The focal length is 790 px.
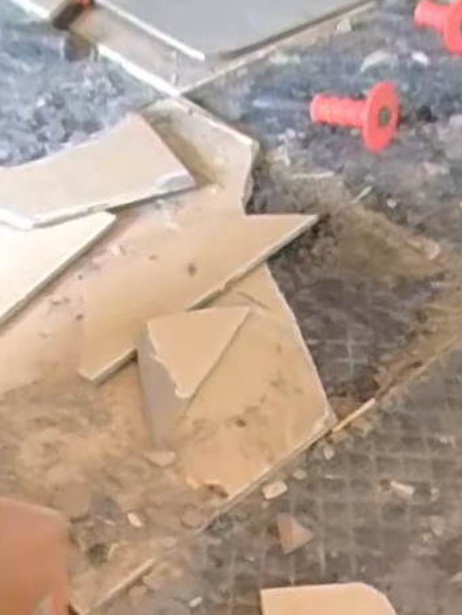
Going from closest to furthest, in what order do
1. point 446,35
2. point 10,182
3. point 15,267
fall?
point 15,267, point 10,182, point 446,35

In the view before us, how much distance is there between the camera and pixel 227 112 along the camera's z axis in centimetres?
102.4

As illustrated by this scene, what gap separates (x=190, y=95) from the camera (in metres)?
1.040

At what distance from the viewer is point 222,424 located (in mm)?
662

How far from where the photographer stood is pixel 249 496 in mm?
621

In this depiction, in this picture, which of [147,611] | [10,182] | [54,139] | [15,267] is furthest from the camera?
[54,139]

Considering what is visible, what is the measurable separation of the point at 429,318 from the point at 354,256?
0.363 ft

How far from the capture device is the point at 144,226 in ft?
2.766

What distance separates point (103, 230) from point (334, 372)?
0.294 m

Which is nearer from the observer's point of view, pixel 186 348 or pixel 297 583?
pixel 297 583

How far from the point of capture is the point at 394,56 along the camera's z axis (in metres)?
1.153

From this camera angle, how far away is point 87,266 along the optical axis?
80.7 centimetres

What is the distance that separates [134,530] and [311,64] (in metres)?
0.770

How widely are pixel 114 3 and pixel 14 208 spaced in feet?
1.566

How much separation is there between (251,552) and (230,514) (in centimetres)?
3.5

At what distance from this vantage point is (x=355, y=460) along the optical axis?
0.646m

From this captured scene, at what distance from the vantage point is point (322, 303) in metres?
0.777

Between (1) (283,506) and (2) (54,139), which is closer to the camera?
(1) (283,506)

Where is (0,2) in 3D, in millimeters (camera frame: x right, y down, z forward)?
(-366, -484, 1292)

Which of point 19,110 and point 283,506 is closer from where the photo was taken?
point 283,506

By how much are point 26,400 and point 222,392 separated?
17.1cm

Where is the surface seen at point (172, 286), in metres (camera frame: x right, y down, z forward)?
(-0.056, -0.020, 0.764)

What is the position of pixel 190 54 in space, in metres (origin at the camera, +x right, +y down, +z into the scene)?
(-0.057, -0.351, 1.127)
